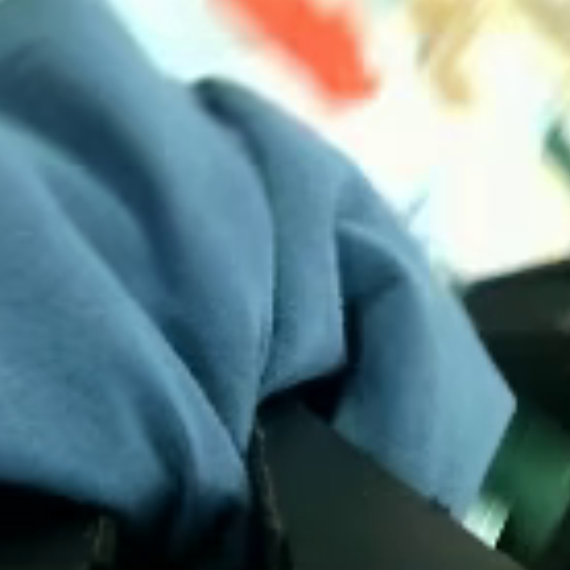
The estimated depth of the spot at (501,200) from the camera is 137 cm.
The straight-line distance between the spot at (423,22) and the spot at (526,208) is 32 cm.
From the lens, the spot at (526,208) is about 142 cm away.
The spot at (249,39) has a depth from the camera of 108 cm.
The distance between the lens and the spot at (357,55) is 126 cm.
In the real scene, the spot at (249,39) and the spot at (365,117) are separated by 19 cm, point to point.
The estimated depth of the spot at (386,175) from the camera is 115 cm.
